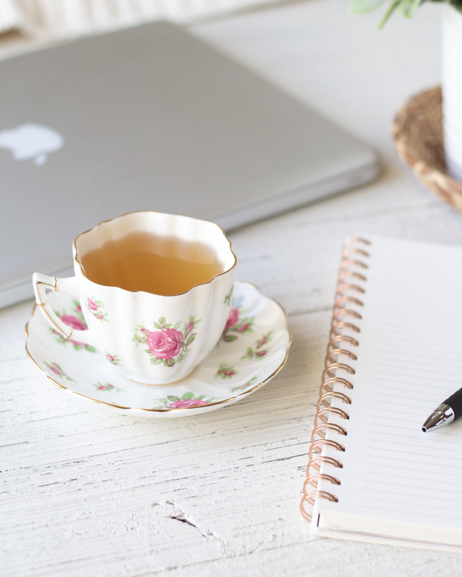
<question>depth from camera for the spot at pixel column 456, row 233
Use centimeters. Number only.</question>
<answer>61.0</answer>
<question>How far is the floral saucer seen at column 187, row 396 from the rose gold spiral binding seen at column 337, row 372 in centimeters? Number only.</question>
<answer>7.9</answer>
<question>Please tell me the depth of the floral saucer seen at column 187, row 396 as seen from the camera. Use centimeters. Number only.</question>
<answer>46.3</answer>
